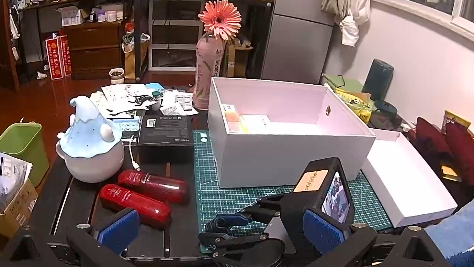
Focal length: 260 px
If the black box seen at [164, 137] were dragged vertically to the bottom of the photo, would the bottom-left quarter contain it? yes
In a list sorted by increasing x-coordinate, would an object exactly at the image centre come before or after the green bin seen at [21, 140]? after
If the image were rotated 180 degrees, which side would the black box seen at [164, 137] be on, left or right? right
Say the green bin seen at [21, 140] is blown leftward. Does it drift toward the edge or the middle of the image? the edge
